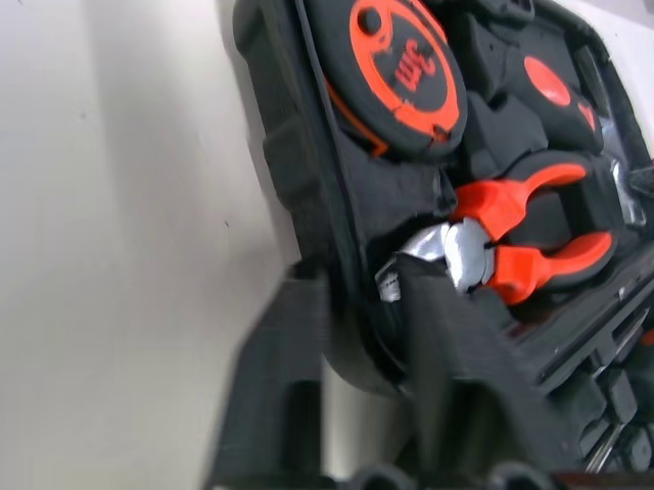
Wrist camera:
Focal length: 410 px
Estimate the camera's range to the orange-faced tape measure at (404,66). [centimetres] Roughly is fine. Reply in plain English. Answer: 12 centimeters, roughly.
How far off is the orange-faced tape measure at (404,66) from the point at (445,195)? [centimetres] Roughly is fine. Reply in plain English. Answer: Looks like 4 centimeters.
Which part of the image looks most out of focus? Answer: The gripper at the bottom
Who's closer to the camera, the point at (445,195) or the point at (401,395)? Reply in plain English. Answer: The point at (401,395) is nearer the lens.
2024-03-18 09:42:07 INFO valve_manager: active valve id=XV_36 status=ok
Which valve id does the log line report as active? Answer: The log line reports XV_36 as the active valve id.
Could you work out the distance between the point at (596,392) and the point at (401,395)? [centimetres] Roughly is fine. Reply in plain English. Answer: Somewhere around 10 centimeters.
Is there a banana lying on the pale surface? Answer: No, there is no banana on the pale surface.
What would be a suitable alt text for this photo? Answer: A dark gripper reaches toward a black tool case on a pale surface.
